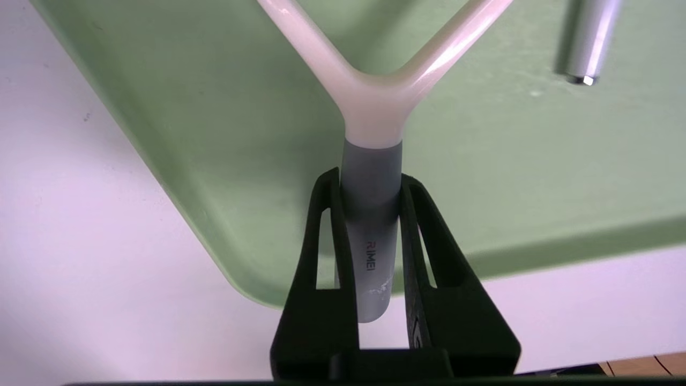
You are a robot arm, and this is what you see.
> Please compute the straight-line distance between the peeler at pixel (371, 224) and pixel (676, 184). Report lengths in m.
0.135 metres
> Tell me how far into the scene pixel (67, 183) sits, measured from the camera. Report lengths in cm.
14.5 centimetres
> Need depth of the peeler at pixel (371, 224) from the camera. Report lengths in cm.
13.9 centimetres
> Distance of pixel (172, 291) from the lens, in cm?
18.8 centimetres
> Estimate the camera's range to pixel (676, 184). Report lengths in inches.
5.8 inches
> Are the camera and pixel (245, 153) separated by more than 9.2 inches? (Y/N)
N
